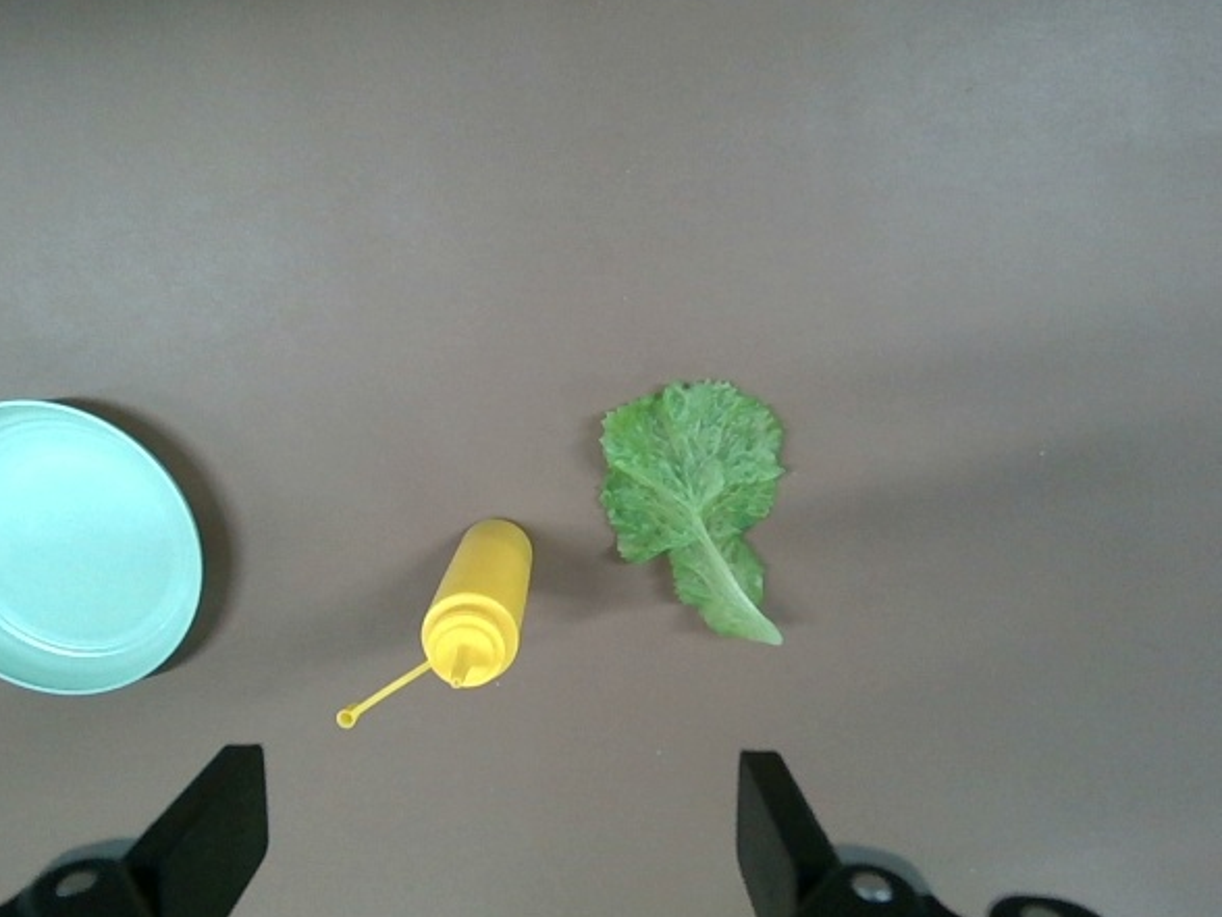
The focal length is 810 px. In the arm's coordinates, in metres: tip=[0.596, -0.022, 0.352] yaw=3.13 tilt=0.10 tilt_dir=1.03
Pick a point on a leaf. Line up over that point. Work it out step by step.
Leaf: at (688, 450)
Going straight down, the gripper lands at: (566, 458)
Offset right in the image ~ 0.075 m
Offset up in the image ~ 0.007 m
Image right, in the arm's axes = (cos(yaw), sin(yaw)) = (cos(3.13), sin(3.13)) = (-1.000, 0.012)
Image up, in the arm's axes = (-sin(yaw), cos(yaw)) = (-0.012, -1.000)
Move = offset right * image right + offset up * image up = 0.075 * (-1.000, 0.012) + 0.007 * (-0.012, -1.000) = (-0.075, -0.006) m
New position = tip + move = (0.596, -0.022) + (-0.075, -0.006) = (0.521, -0.028) m
Distance to move = sqrt((-0.075)**2 + (-0.006)**2) = 0.075 m
Lined up before moving (within 0.02 m)? 0.075 >= 0.02, so no
